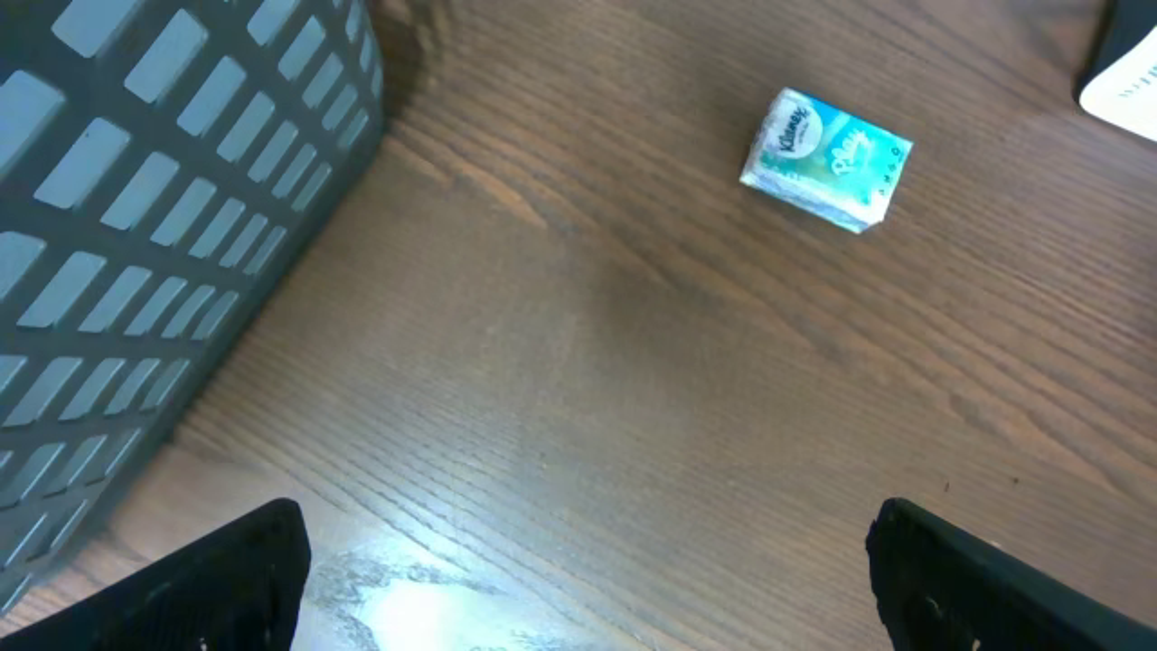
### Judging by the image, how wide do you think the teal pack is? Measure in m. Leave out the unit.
0.052

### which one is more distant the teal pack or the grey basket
teal pack

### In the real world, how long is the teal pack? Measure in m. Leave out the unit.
0.076

